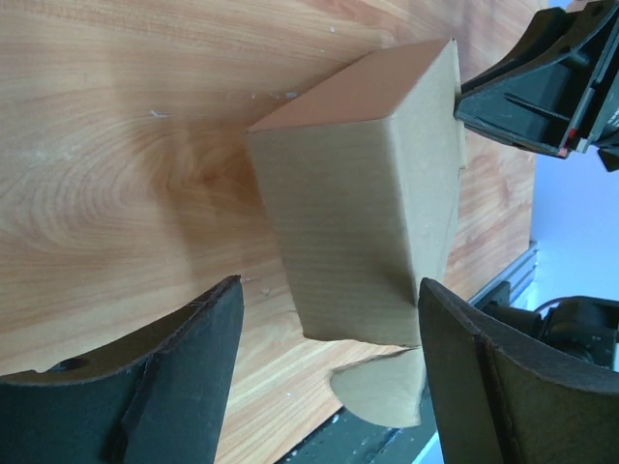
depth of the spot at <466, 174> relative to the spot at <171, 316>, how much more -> ~32.7 cm
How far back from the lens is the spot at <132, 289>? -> ~16.9 cm
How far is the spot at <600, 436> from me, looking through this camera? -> ~4.9 cm
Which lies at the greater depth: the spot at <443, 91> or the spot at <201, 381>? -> the spot at <443, 91>
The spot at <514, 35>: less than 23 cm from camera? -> no
